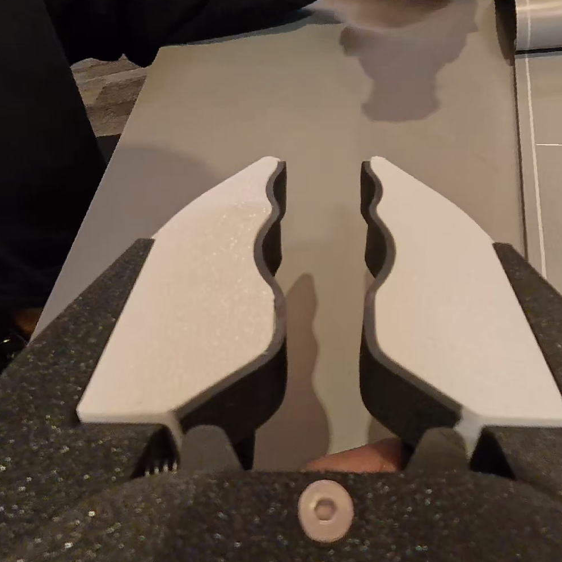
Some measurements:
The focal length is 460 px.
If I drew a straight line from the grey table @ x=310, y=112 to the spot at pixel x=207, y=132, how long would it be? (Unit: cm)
~7.1 centimetres

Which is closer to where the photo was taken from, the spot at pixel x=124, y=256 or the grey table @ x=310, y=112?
The spot at pixel x=124, y=256 is the nearer one.

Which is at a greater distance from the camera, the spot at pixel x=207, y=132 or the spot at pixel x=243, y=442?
The spot at pixel x=207, y=132, by depth.

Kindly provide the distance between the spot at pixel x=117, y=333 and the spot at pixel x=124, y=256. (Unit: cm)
Around 2.0 centimetres.

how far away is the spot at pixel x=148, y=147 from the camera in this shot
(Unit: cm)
Roughly 30.9 centimetres.

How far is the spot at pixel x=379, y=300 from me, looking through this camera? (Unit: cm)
I'd say 8.2 centimetres.

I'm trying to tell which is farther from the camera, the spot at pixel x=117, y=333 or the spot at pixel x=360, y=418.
The spot at pixel x=360, y=418 is the farther one.

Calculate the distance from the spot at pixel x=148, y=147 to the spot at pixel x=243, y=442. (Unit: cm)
Close to 21.0 centimetres.

